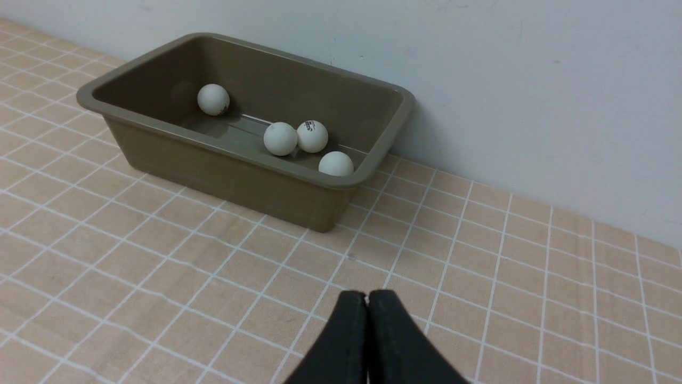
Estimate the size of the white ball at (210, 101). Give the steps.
Actual size ≈ 3.9 cm
Edge pixels: (202, 110), (224, 89)
Size in the image = √((224 - 202)² + (110 - 89)²) = 30 px
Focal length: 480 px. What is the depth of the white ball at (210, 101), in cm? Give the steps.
Distance = focal length × actual size / size in the image = 480 × 3.9 / 30 = 62.4 cm
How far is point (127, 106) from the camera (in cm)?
52.6
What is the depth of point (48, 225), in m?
0.450
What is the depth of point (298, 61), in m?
0.593
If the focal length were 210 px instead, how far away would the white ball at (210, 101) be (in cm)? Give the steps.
Distance = focal length × actual size / size in the image = 210 × 3.9 / 30 = 27.3 cm
